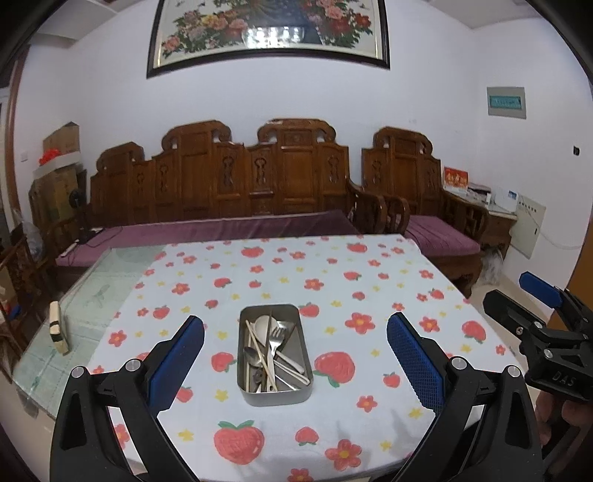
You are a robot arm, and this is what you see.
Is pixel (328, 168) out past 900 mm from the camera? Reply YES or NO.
YES
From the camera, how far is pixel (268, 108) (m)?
I'd estimate 1.300 m.
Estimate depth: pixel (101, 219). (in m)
Close to 1.356 m.
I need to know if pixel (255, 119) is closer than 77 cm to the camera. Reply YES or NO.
NO
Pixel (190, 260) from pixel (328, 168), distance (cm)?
About 109.4 cm, straight-line.
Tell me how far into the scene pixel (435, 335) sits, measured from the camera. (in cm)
Approximately 44.0 cm.
